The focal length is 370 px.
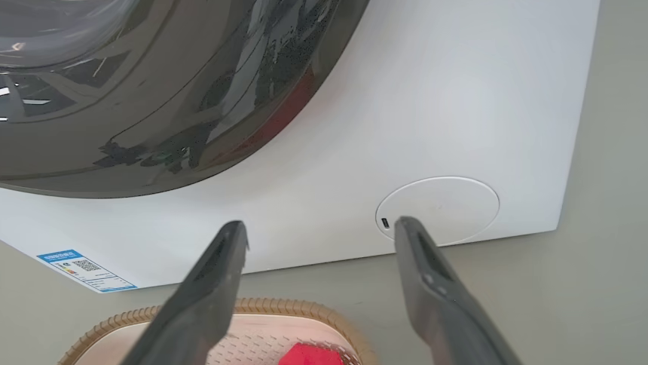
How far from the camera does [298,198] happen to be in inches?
13.14

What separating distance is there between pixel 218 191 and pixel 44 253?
0.250 metres

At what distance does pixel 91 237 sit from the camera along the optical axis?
37.5 cm

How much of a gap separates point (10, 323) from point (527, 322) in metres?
0.780

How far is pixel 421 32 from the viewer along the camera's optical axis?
217 mm

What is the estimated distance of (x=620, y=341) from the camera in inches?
12.92

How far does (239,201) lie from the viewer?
1.104 ft

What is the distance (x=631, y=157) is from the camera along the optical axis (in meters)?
0.454

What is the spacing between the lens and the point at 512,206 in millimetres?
340

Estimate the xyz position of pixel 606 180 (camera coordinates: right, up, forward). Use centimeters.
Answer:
(34.0, 0.2, 44.5)

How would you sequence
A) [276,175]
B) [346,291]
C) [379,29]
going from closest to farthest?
[379,29], [276,175], [346,291]

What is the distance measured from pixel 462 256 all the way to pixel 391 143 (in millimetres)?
212

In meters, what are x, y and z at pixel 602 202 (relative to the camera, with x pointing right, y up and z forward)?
(0.322, -0.023, 0.427)

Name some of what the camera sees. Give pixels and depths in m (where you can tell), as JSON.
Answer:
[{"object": "dark round glass door", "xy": [59, 8]}, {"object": "white washer", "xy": [435, 84], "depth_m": 0.243}]

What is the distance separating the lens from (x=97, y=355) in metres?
0.337

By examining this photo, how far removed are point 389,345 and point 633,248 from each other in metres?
0.275

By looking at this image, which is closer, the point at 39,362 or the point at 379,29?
the point at 379,29

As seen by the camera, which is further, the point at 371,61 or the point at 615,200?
the point at 615,200
